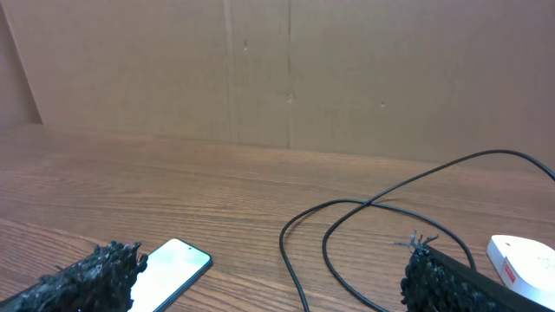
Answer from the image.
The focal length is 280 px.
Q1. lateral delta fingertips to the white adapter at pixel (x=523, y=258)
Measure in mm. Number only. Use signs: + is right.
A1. 241

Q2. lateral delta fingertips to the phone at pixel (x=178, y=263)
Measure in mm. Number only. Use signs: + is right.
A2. -118

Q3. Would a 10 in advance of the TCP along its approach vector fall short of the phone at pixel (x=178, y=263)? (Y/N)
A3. N.

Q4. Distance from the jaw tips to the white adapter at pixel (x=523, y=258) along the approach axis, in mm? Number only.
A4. 135

